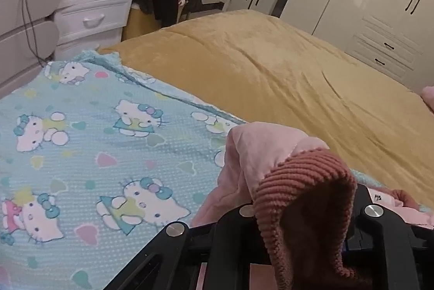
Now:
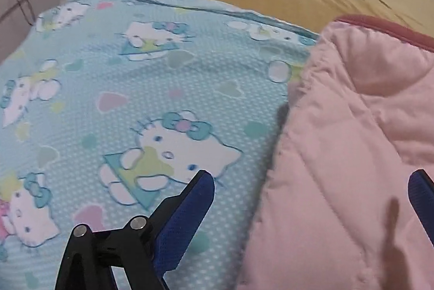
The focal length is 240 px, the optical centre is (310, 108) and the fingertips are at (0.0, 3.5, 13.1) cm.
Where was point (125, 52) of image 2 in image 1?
[117, 125]
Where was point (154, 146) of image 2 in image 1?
[134, 197]
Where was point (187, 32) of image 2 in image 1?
[162, 118]
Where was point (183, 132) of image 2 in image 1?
[153, 192]
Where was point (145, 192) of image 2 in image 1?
[126, 224]
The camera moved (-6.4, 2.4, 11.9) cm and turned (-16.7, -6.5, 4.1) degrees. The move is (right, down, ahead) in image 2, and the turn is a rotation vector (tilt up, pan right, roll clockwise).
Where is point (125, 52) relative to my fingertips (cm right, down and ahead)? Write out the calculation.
Match in image 1: (117, 125)
Lens distortion: too large to triangulate
Depth by eye ≈ 22.7 cm
Right of the camera ≈ -23.0 cm
Down from the camera ≈ -6.9 cm
Offset = (right, down, depth) − fingertips = (-23.0, -6.9, 22.7) − (0.0, 3.5, 13.1) = (-23.0, -10.4, 9.6) cm
Would closing now pinch that exact spot? no
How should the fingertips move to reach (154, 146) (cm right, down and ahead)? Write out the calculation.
Match in image 1: (134, 197)
Lens distortion: too large to triangulate
Depth by eye ≈ 18.3 cm
Right of the camera ≈ -14.2 cm
Down from the camera ≈ 3.5 cm
Offset = (right, down, depth) − fingertips = (-14.2, 3.5, 18.3) − (0.0, 3.5, 13.1) = (-14.2, 0.0, 5.2) cm
Would closing now pinch that exact spot? no
